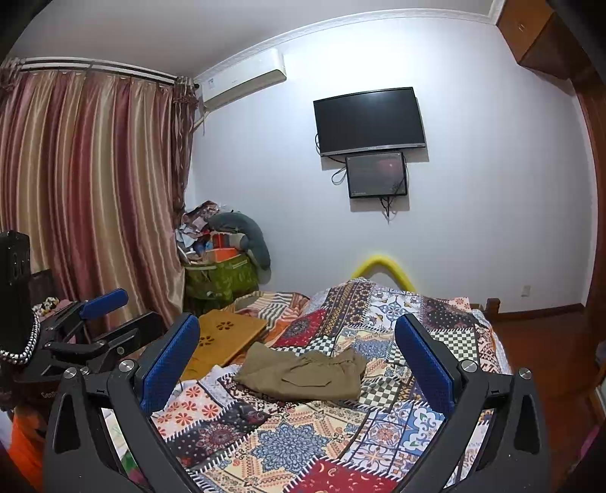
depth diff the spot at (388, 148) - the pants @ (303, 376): 2.7 ft.
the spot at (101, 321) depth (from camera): 3.6 ft.
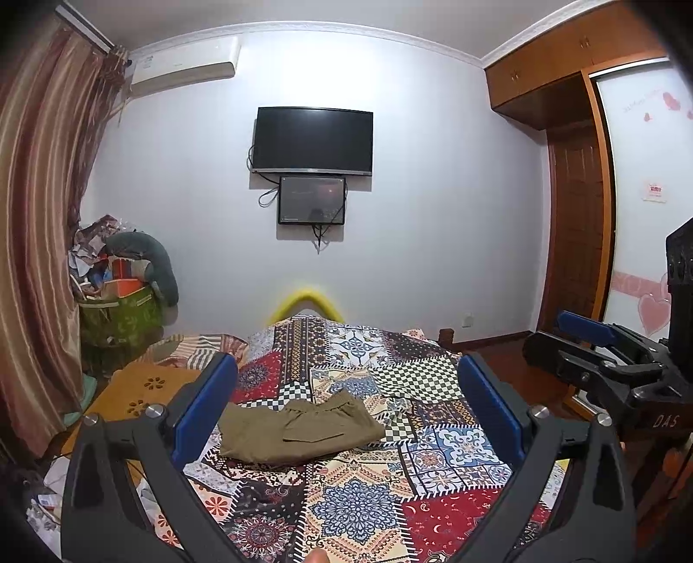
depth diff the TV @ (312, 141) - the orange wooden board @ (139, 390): 2.8 ft.
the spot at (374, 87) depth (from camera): 4.8 ft.
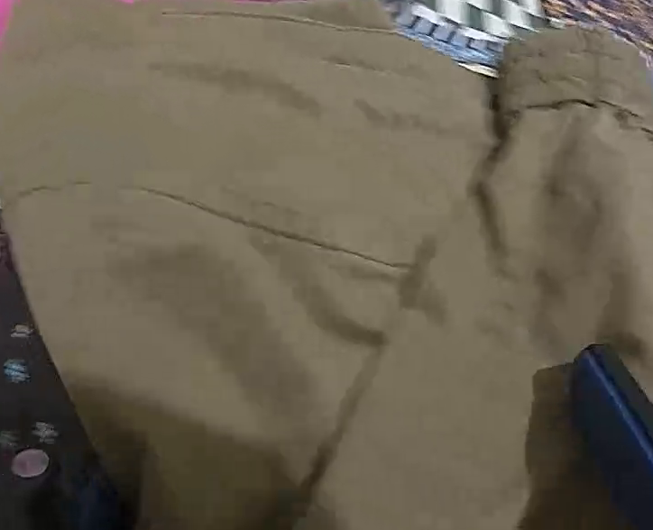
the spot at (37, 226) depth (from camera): 0.4 ft.
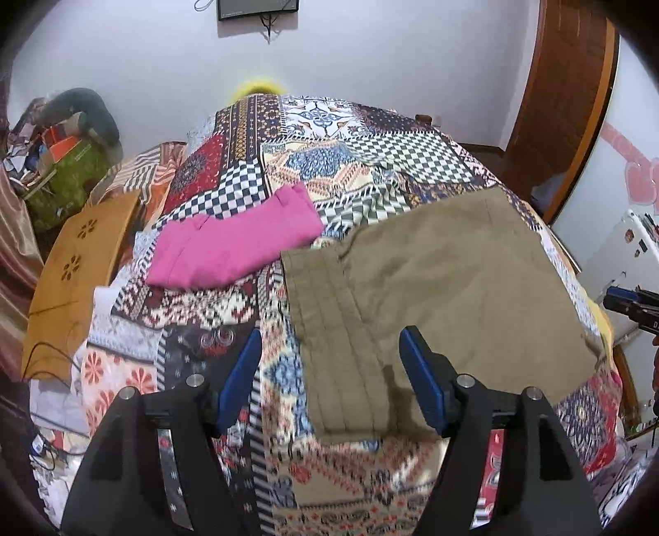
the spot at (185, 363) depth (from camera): 0.7 ft.
